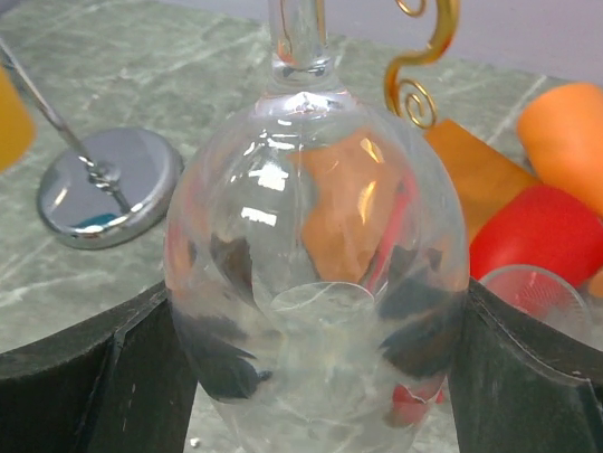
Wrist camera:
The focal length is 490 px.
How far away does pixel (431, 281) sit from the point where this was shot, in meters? about 0.105 m
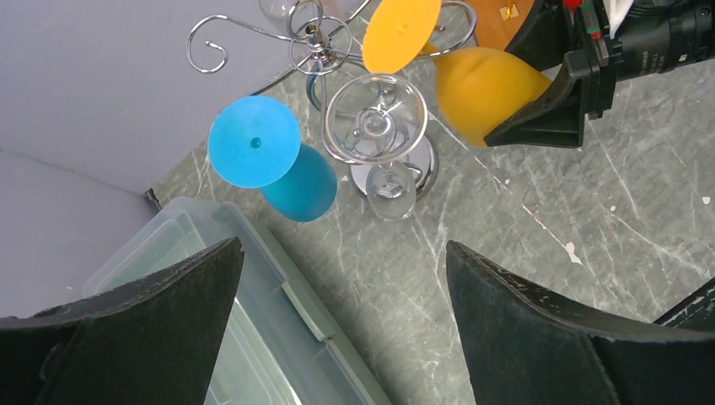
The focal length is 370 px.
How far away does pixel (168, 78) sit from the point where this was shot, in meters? about 0.605 m
